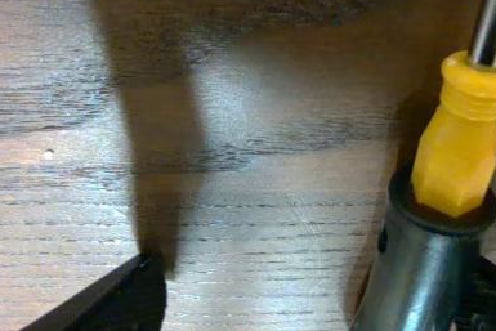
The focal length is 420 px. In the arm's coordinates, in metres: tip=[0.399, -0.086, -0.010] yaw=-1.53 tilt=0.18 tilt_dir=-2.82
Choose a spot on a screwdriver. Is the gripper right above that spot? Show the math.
Screwdriver: pixel (442, 206)
Where the gripper would land: (298, 272)
Error right in the image ~ 0.021 m
Error up in the image ~ 0.036 m
Image right, in the arm's axes = (cos(yaw), sin(yaw)) = (cos(-1.53), sin(-1.53)) = (0.041, -0.999)
Image up, in the arm's axes = (-sin(yaw), cos(yaw)) = (0.999, 0.041)
Move = error right * image right + error up * image up = 0.021 * (0.041, -0.999) + 0.036 * (0.999, 0.041) = (0.037, -0.020) m
New position = tip + move = (0.399, -0.086) + (0.037, -0.020) = (0.436, -0.106) m
Length of the move = sqrt(0.037**2 + (-0.020)**2) = 0.042 m
Lined up (within 0.02 m)? 0.042 >= 0.02, so no
